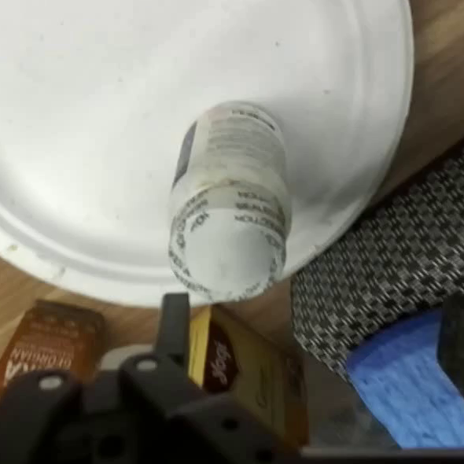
Q1. Teleop here, how wide is the white bottle at (230, 206) so I can set the jaws? I need it in centimetres.
A1. Around 4.1 cm.

Q2. Between the white plate at (49, 63) and the white bottle at (230, 206), which is nearer the lens?
A2. The white bottle.

